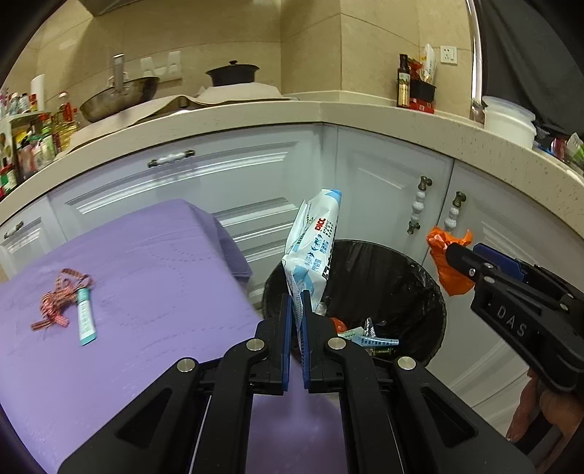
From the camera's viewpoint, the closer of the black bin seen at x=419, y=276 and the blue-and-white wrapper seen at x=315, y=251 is the blue-and-white wrapper.
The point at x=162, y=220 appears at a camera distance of 337 millimeters.
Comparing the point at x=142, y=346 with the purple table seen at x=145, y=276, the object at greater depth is the purple table seen at x=145, y=276.
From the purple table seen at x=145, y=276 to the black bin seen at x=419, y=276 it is 405 millimeters.
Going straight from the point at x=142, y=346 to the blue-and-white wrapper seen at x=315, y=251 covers 174 millimeters.
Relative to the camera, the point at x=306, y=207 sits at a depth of 178 millimeters.
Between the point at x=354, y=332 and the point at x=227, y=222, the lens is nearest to the point at x=354, y=332.
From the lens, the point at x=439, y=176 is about 323 millimeters away.
